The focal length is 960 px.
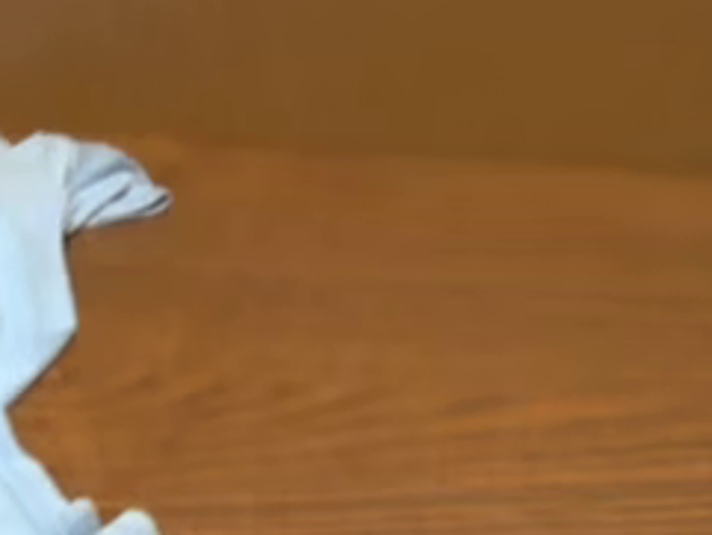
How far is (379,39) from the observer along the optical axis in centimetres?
58.5

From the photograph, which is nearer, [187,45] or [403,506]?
[403,506]

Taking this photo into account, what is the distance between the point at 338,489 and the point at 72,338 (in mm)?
140

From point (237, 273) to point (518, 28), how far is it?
242 millimetres

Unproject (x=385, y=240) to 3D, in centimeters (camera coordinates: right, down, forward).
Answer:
(1.4, -1.4, 51.8)

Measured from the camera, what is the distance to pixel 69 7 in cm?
55.8

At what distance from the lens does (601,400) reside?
41.5cm

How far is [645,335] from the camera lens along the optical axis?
464mm

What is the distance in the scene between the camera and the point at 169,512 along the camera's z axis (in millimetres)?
327

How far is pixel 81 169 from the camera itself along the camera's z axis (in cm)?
50.2

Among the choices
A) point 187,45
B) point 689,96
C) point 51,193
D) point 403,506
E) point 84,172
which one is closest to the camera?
point 403,506

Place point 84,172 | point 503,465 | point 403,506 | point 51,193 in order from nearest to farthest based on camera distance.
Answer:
point 403,506 < point 503,465 < point 51,193 < point 84,172

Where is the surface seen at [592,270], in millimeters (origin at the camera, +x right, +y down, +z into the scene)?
(120, 2, 513)

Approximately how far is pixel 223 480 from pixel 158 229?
0.630 feet

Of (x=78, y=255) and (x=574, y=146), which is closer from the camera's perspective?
(x=78, y=255)

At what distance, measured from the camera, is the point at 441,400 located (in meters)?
0.402

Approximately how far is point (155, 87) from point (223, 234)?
0.467 feet

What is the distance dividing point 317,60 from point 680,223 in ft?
0.764

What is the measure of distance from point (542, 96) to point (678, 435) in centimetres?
27.5

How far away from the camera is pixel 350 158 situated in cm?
60.7

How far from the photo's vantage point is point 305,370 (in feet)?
1.342

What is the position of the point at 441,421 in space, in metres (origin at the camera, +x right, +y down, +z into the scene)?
(0.033, 0.061, 0.390)

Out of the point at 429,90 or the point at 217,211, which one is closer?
the point at 217,211
